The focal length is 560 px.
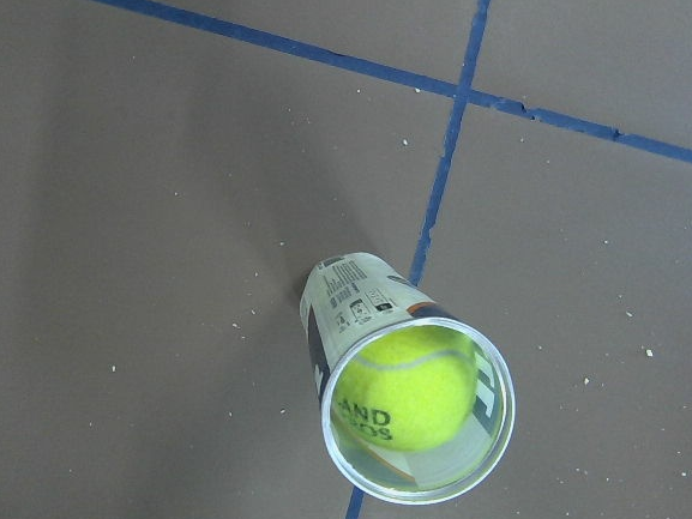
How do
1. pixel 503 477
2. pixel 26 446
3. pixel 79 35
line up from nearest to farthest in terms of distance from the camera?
1. pixel 79 35
2. pixel 26 446
3. pixel 503 477

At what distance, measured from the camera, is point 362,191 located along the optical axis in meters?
0.40

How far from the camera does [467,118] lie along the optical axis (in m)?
0.40

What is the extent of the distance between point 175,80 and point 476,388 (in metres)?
0.28

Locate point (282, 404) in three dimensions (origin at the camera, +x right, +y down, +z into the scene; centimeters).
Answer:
(-4.8, 11.0, 42.2)

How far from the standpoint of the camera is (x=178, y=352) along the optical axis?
406 millimetres

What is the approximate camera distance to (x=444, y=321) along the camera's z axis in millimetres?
238

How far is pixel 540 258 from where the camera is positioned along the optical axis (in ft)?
1.40

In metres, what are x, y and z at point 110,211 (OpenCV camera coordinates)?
(-0.164, -0.033, 0.385)

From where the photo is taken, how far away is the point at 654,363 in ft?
1.48

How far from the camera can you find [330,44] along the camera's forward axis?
0.39 metres

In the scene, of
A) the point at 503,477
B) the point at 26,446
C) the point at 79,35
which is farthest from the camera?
the point at 503,477

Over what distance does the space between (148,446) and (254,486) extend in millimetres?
86

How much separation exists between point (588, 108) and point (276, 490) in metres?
0.37

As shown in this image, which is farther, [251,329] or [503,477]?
[503,477]

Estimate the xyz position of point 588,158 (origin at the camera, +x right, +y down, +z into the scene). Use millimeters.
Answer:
(181, -76, 418)

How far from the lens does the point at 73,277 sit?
38.9 cm

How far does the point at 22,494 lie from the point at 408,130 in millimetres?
390

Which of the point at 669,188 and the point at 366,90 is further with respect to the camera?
the point at 669,188

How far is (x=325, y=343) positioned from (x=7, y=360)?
0.897ft

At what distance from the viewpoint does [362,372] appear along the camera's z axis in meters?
0.26

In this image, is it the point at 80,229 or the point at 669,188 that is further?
the point at 669,188

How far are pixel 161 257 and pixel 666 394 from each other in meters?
0.41
